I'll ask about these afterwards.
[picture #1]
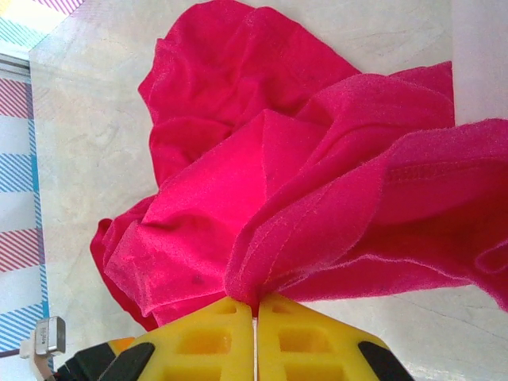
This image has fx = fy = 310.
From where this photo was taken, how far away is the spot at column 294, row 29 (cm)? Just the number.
29
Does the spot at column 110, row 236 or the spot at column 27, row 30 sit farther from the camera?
spot at column 27, row 30
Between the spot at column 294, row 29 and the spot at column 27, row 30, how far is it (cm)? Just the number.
59
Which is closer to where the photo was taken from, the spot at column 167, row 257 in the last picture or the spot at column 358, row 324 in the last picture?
spot at column 358, row 324 in the last picture
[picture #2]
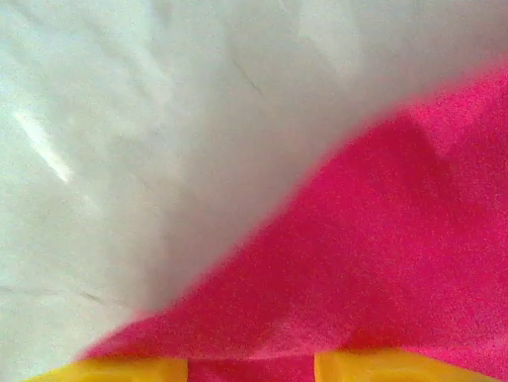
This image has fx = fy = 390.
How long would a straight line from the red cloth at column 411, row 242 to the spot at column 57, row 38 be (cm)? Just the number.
8
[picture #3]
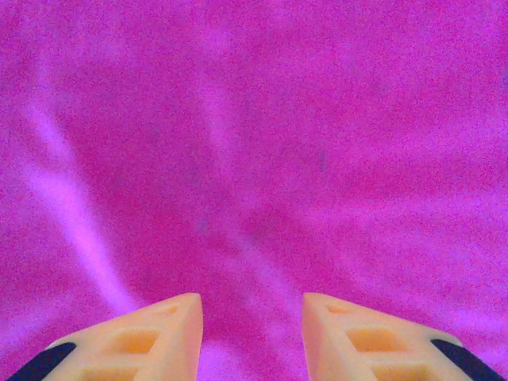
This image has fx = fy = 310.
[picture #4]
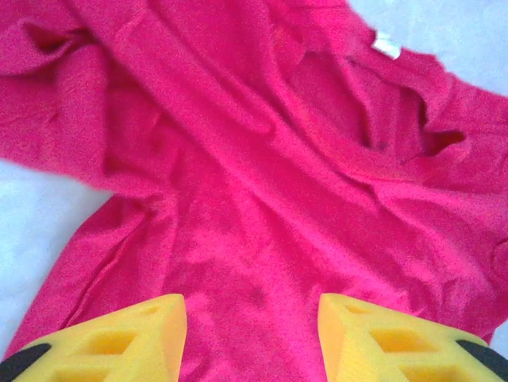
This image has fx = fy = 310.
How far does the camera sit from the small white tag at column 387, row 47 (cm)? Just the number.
24
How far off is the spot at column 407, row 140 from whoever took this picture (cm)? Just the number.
27
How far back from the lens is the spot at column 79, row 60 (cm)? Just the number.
16
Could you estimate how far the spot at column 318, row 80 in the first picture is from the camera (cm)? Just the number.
28
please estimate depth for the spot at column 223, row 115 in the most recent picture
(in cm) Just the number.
19
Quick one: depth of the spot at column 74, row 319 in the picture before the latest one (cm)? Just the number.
13
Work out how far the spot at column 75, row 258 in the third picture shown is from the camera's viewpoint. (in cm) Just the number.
12
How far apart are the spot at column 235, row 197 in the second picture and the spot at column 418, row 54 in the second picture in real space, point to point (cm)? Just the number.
5
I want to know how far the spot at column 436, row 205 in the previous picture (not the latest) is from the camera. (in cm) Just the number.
13
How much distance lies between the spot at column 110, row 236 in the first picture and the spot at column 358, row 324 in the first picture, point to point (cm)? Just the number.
35
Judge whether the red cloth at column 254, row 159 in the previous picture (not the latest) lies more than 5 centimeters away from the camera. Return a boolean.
true
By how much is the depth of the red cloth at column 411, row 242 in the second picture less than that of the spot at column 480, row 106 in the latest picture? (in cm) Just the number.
20
